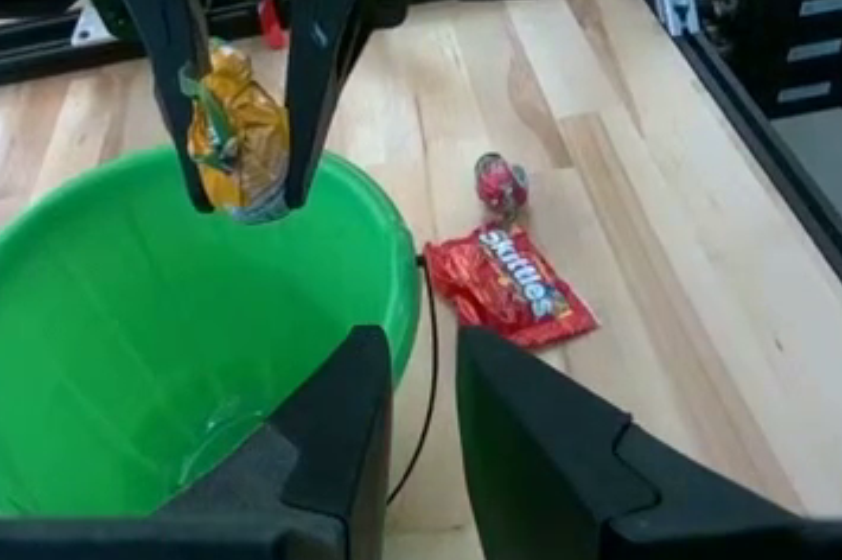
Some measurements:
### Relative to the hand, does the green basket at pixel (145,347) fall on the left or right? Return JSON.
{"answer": "left"}

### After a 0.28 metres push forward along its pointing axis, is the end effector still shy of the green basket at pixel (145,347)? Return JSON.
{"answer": false}

